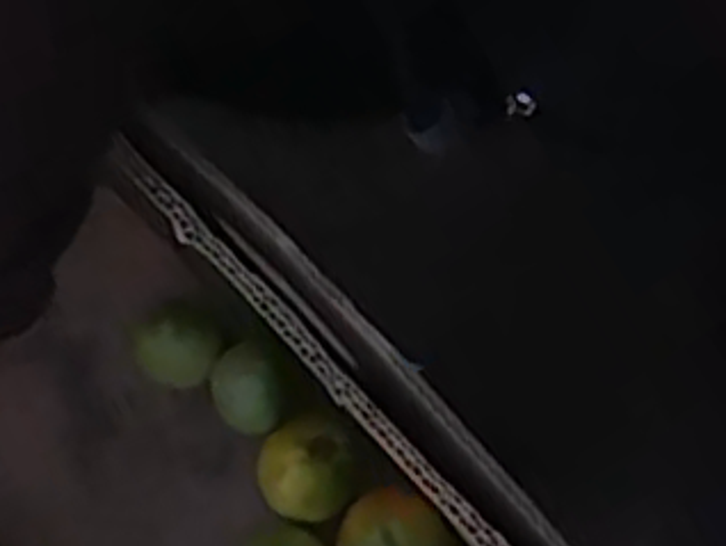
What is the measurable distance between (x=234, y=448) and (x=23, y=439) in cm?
9.5

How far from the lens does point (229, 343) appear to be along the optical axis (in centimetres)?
55.2

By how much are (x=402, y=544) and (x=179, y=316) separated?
14.1 centimetres

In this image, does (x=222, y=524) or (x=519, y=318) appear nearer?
(x=519, y=318)

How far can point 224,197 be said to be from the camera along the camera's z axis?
402 mm

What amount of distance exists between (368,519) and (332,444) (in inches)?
1.45

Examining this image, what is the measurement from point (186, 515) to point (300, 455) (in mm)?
73

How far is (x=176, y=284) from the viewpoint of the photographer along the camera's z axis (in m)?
0.564

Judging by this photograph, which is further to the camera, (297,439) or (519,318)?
(297,439)

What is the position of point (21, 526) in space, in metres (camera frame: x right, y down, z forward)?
(-0.151, 0.112, 0.568)

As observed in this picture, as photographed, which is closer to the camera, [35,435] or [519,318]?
[519,318]

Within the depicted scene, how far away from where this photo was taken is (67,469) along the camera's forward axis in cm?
57.7

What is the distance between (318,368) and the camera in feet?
1.254

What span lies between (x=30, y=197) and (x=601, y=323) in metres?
0.194

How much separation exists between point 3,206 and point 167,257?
0.173 m

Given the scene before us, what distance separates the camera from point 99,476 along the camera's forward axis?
22.73 inches

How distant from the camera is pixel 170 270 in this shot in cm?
56.3

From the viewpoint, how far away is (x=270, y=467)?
0.532 m

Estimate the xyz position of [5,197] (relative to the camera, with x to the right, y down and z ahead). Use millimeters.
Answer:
(-109, -23, 390)

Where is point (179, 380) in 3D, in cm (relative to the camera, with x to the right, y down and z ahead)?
(-8.1, 4.7, 56.0)

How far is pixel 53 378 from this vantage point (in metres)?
0.580
